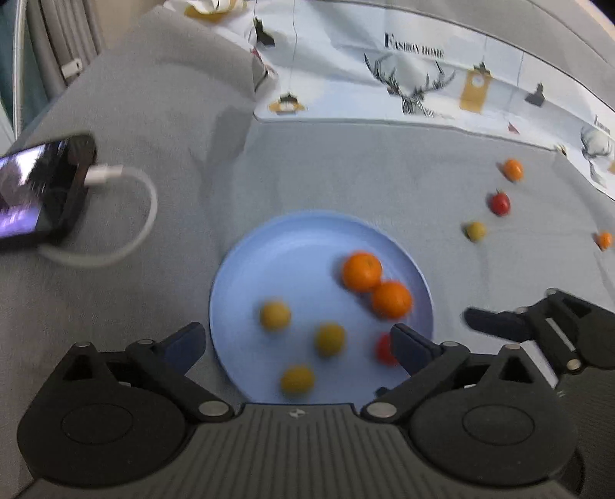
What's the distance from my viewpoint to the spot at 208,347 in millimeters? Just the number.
204
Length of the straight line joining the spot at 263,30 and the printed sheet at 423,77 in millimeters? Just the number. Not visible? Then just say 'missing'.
306
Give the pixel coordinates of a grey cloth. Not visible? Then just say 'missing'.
346,169
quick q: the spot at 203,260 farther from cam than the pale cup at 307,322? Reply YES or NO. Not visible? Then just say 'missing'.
missing
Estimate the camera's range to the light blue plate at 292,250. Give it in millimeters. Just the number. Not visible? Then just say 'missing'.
275
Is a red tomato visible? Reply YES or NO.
YES
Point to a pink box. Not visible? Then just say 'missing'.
missing
